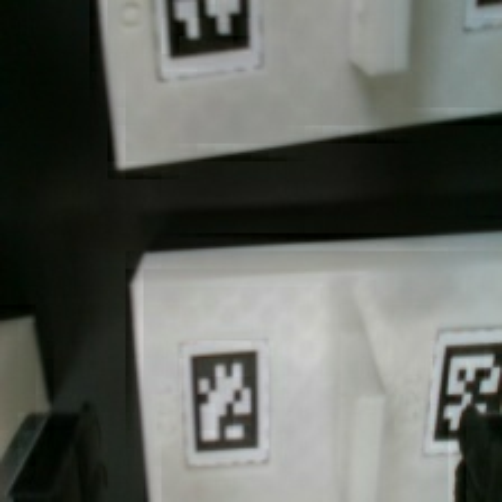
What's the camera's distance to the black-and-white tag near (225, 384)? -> Estimated at 104 mm.
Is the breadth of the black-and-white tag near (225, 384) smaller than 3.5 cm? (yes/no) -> Yes.
